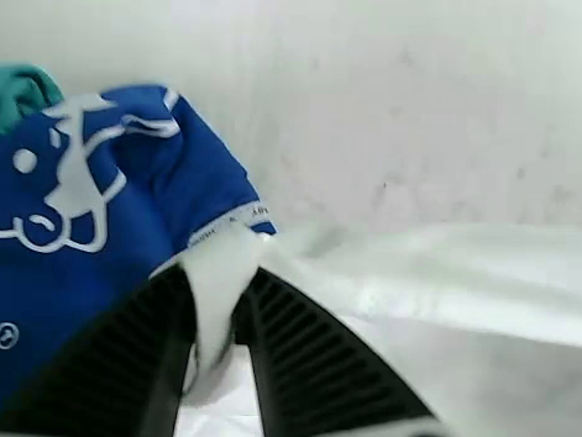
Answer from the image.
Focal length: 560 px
From the look of it, the blue shirt located at x=41, y=268 is 24.4 cm from the camera.
The point at x=66, y=233 is at a depth of 24.0 cm.
From the lens, the point at x=181, y=164 is about 26.8 cm away.
The camera is separated from the point at x=38, y=393 by 8.6 cm.
The estimated depth of the point at x=473, y=167 from the camera is 29.0 cm.
